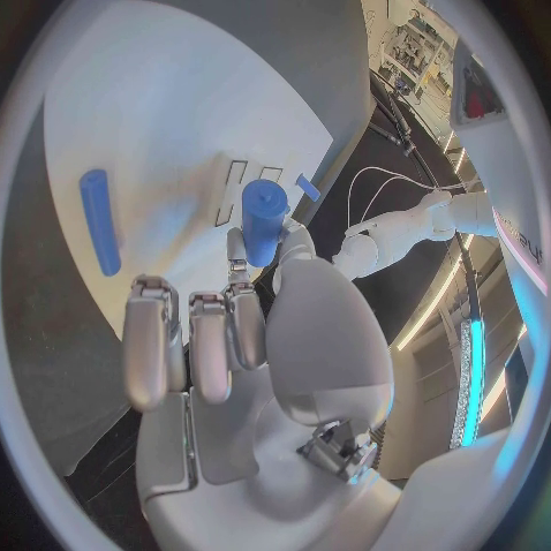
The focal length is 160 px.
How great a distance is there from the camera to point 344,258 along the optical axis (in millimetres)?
352

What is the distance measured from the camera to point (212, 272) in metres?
0.22

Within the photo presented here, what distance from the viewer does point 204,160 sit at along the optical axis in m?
0.10

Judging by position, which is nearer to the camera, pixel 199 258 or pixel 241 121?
pixel 241 121

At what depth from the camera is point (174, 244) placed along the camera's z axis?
0.12m

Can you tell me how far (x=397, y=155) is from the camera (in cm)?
49.1

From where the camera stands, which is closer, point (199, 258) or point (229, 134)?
point (229, 134)

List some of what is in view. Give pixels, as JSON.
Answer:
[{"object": "blue rod", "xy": [99, 221]}, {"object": "short blue cylinder", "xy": [265, 219]}]

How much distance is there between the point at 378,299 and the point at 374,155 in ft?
2.40

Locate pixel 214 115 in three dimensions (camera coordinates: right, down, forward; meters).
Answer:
(-0.041, -0.088, 0.081)

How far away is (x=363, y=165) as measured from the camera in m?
0.57

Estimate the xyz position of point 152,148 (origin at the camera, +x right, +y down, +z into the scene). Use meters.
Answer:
(-0.070, -0.059, 0.061)

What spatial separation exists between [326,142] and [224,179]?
0.25 metres

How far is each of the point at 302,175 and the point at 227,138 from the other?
0.590 feet

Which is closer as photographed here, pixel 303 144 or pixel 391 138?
pixel 303 144

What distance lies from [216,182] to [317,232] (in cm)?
71.9

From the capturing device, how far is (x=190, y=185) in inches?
4.05

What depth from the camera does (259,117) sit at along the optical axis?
0.366ft
